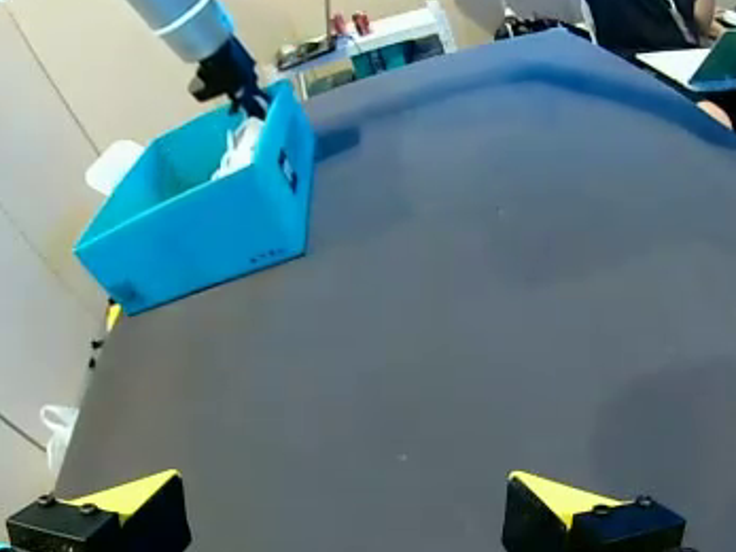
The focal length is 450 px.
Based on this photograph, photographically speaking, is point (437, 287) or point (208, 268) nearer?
point (437, 287)

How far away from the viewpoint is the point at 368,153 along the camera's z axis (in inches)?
27.95

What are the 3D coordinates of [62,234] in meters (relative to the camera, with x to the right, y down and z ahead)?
(-1.521, -0.237, 1.868)

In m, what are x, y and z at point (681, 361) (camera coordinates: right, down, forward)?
(0.252, 0.063, 0.289)

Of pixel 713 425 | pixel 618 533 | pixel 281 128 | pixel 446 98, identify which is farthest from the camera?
pixel 446 98

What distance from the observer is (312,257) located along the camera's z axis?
0.550 meters

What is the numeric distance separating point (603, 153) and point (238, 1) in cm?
237.8

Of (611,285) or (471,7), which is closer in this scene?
(611,285)

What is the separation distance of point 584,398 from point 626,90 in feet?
1.911

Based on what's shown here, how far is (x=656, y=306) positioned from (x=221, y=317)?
47.3 cm

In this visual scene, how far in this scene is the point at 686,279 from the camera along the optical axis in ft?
1.118

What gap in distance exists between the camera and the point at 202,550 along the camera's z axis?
0.999ft

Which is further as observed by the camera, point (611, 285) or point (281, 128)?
point (281, 128)

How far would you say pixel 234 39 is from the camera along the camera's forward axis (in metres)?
0.611

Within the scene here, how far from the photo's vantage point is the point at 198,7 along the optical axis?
1.696 ft

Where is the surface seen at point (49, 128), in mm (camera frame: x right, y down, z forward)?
(-1689, -835, 1877)

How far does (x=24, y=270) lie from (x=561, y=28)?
2.164 metres

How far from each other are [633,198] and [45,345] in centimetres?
204.2

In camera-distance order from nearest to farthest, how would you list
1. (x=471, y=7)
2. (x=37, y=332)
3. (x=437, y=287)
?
(x=437, y=287), (x=37, y=332), (x=471, y=7)

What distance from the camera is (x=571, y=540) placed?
0.068 metres

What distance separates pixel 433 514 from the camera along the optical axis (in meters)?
0.279

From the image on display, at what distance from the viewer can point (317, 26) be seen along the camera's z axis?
2204mm

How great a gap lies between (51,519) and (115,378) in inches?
21.17
